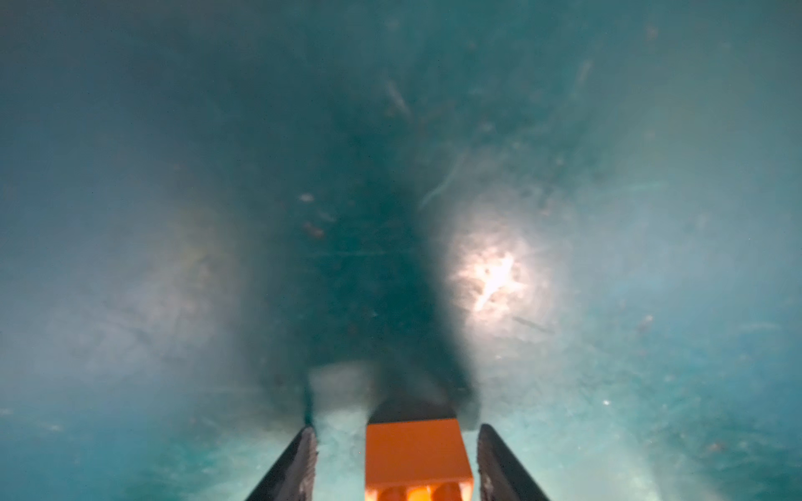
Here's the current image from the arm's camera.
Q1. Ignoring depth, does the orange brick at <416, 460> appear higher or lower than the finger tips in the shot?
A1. lower

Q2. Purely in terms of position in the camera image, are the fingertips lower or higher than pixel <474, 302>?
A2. lower

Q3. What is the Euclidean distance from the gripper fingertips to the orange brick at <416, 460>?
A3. 1.3 cm

